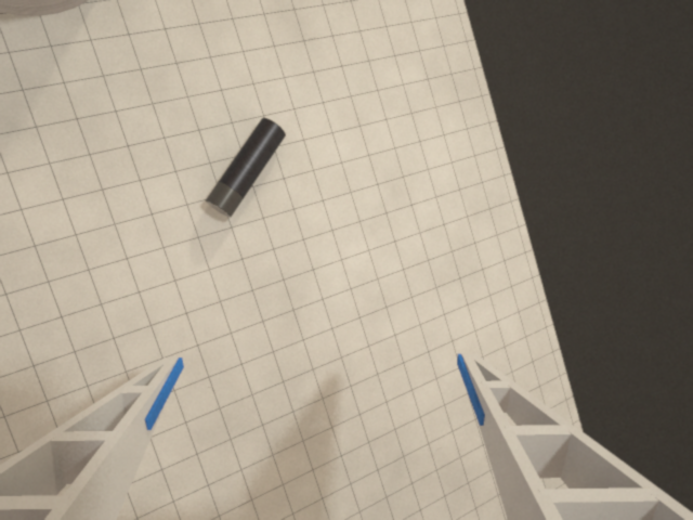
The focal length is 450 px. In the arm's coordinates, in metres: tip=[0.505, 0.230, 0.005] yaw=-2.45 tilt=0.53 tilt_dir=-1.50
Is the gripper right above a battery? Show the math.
Battery: at (246, 167)
Where the gripper would land: (278, 329)
Gap right in the picture ≈ -0.017 m
Gap up in the picture ≈ 0.079 m
Picture right, in the arm's axes = (cos(yaw), sin(yaw)) = (cos(-2.45), sin(-2.45)) = (-0.770, -0.638)
Picture up, in the arm's axes = (-sin(yaw), cos(yaw)) = (0.638, -0.770)
Move = gap right × picture right + gap up × picture up = -0.017 × (-0.770, -0.638) + 0.079 × (0.638, -0.770) = (0.063, -0.050) m
New position = tip + move = (0.505, 0.230) + (0.063, -0.050) = (0.568, 0.180) m
Length of the move = √(0.063² + (-0.050)²) = 0.080 m
Lined up (within 0.02 m)? 0.080 ≥ 0.02, so no
